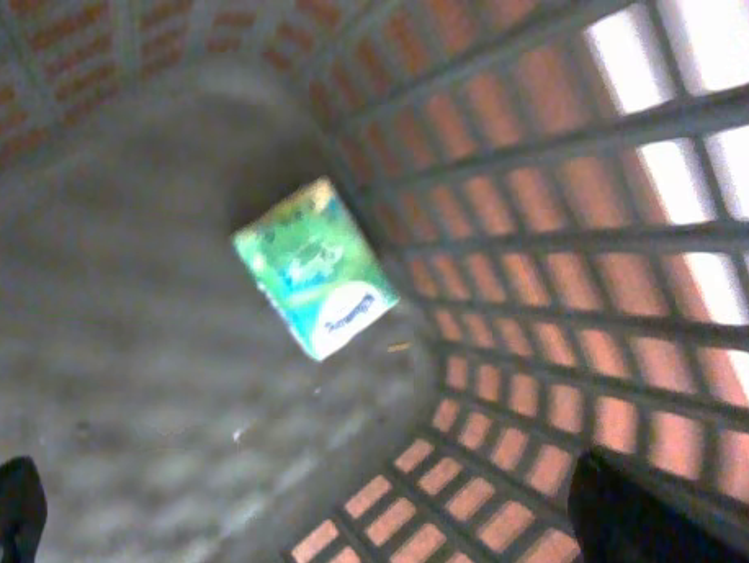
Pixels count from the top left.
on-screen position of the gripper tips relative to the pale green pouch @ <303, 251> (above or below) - Below.
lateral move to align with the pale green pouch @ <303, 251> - 3 millimeters to the left.
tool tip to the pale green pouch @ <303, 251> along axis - 173 millimeters.
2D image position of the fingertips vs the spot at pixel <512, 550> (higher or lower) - Higher.
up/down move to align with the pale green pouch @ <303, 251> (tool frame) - 23 millimeters down.
